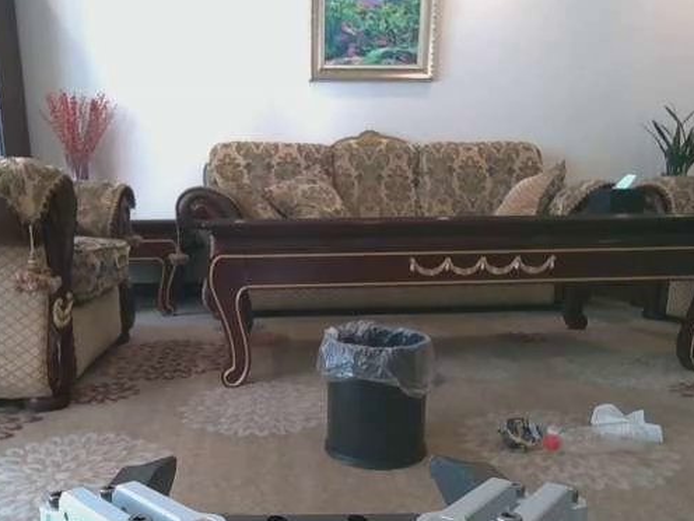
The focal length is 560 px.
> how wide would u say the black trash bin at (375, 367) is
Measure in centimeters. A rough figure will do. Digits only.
21
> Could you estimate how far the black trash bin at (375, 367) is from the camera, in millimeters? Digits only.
1109
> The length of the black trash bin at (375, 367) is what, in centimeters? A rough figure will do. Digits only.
34
